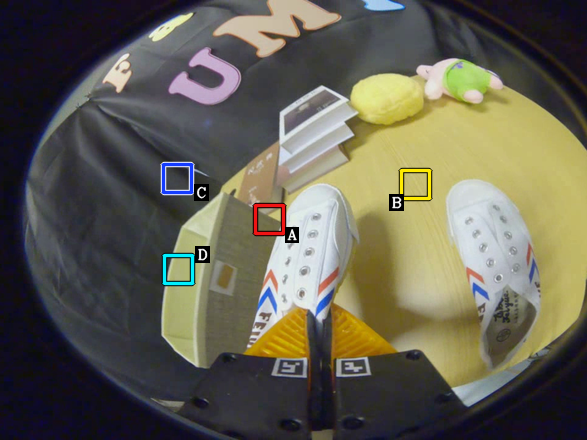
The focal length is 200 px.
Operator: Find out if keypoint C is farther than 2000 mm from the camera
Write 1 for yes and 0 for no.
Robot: 0
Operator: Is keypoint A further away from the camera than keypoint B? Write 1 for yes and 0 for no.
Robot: 1
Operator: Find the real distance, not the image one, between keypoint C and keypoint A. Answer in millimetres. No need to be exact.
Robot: Approx. 876 mm.
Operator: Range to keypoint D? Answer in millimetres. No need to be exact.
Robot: Approx. 354 mm.
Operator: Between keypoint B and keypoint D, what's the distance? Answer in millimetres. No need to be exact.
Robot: Approx. 469 mm.
